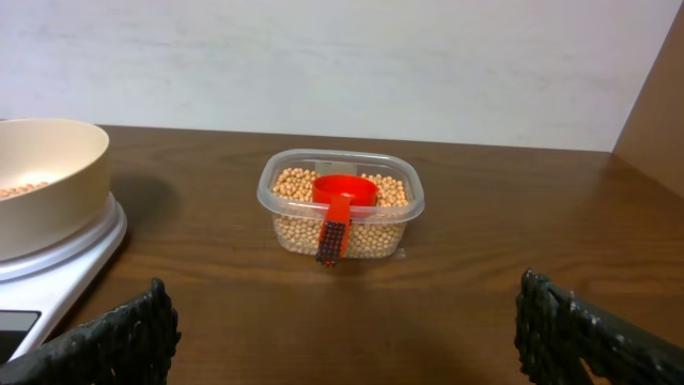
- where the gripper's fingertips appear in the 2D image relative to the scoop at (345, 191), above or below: below
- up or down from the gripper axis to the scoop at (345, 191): down
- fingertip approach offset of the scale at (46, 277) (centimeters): 15.2
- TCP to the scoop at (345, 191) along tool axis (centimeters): 24.6
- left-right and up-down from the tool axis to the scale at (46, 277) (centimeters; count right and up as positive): (-23.9, -11.0)
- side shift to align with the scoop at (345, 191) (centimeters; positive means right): 0.5
